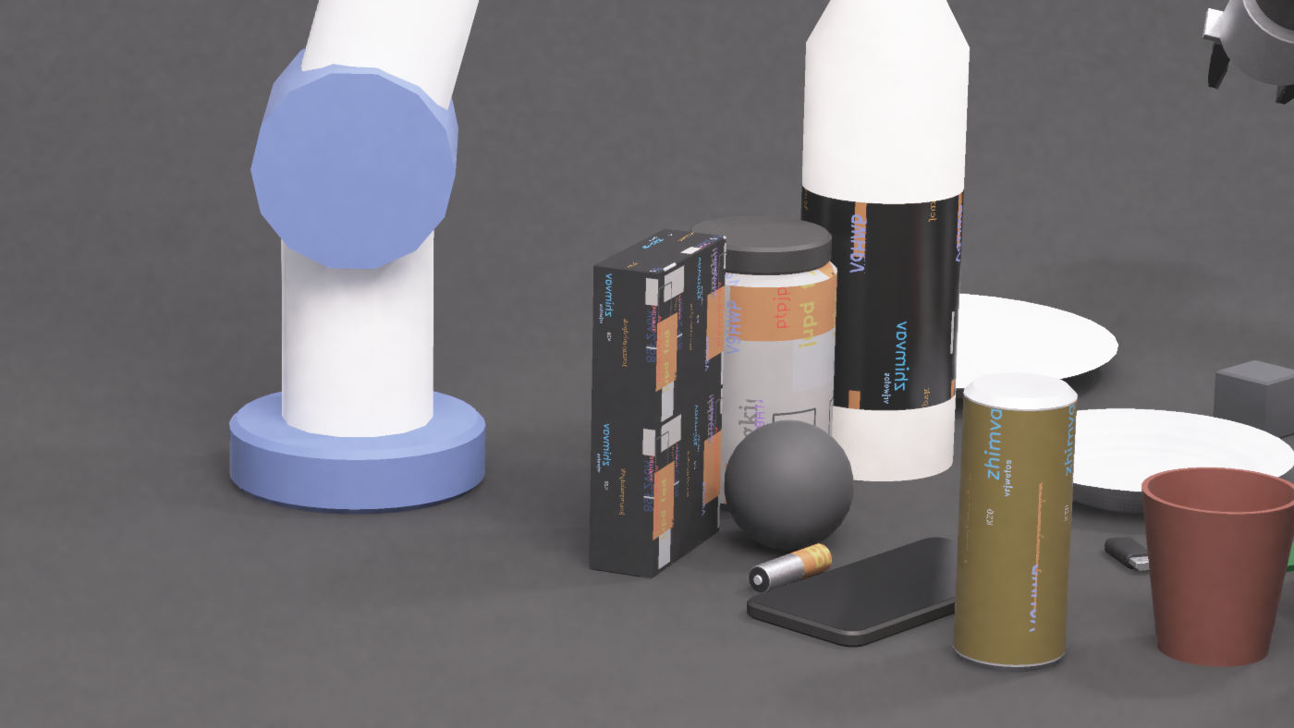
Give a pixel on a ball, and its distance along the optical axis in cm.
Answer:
(788, 485), 202.2 cm

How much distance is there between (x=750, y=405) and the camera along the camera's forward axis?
2098 mm

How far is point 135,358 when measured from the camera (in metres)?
2.396

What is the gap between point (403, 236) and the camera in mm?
2075

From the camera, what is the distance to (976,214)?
9.202ft

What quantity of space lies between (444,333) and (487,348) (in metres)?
0.045

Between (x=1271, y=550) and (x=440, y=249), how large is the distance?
0.918 metres

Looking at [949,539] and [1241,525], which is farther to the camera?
[949,539]

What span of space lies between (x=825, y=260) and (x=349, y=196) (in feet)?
0.826

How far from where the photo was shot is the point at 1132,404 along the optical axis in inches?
92.11

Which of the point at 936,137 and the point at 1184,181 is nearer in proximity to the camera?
the point at 936,137

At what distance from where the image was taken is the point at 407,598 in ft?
6.479

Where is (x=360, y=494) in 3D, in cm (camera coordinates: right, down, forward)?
(-15.0, 6.8, 209.9)

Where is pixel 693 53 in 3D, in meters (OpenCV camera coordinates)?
(0.039, -0.261, 3.366)

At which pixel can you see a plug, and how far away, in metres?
(1128,552), 2.040 metres

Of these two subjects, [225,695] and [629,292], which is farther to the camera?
[629,292]

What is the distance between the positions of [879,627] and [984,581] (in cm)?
7.1

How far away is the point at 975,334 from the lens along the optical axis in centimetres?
246.5

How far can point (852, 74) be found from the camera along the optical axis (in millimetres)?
2126
